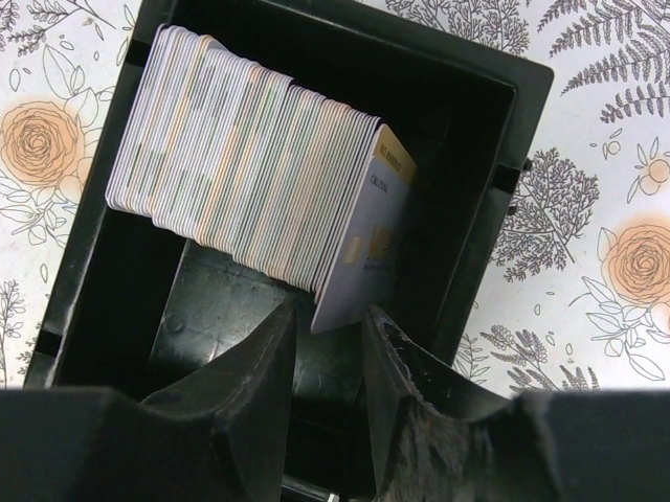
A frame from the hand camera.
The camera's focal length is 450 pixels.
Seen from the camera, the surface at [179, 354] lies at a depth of 211 millimeters.
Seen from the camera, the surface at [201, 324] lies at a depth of 210 millimeters.
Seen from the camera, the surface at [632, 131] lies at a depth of 211 millimeters.
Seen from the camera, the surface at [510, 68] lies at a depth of 131 millimeters.
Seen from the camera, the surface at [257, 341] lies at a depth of 105 millimeters.
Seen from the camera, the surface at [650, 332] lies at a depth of 215 millimeters.
